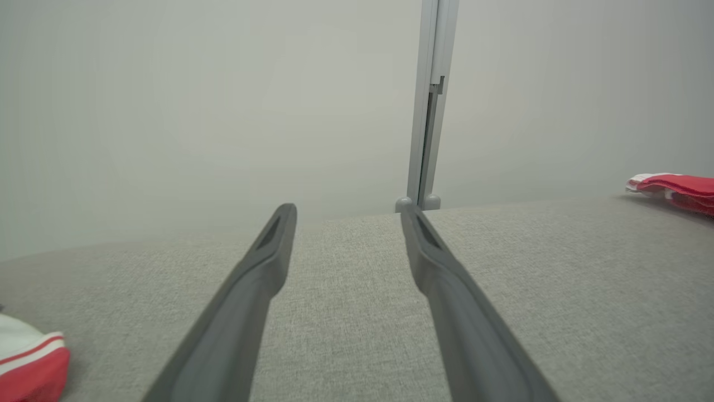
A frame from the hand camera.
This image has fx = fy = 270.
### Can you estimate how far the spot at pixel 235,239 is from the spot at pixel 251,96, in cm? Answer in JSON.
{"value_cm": 30.4}

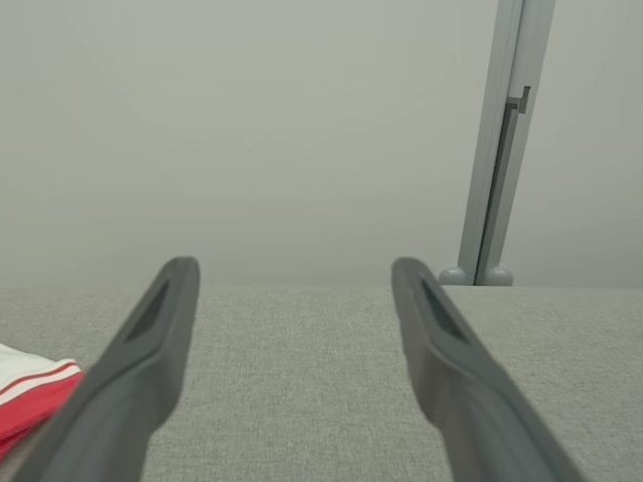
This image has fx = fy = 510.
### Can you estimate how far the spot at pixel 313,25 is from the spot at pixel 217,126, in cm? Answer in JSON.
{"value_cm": 17.4}

